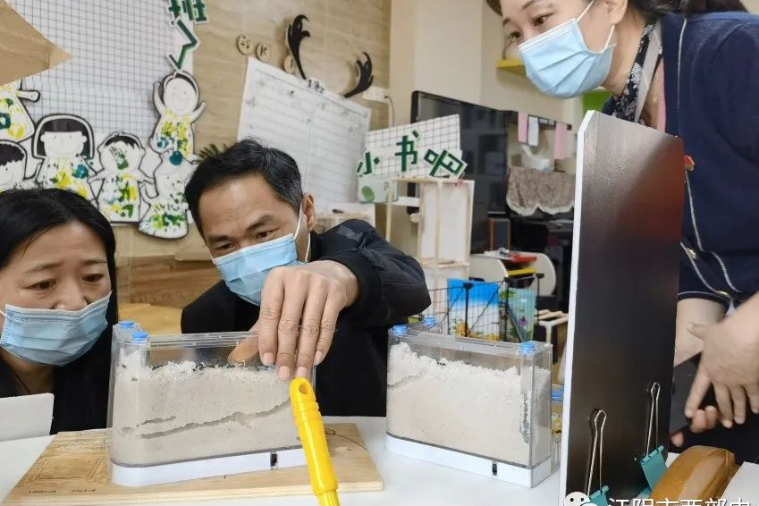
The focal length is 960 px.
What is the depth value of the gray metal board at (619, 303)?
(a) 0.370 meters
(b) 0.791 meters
b

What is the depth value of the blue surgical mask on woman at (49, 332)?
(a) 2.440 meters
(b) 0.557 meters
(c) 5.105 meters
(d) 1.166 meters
d

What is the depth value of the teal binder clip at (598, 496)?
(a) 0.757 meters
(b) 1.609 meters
a

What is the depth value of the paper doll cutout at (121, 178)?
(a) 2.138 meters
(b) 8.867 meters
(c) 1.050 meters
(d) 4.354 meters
a

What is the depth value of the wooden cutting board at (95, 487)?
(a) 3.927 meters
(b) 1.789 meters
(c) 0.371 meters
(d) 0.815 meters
d

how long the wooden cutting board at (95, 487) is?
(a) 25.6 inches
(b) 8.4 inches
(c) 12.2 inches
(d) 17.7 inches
c

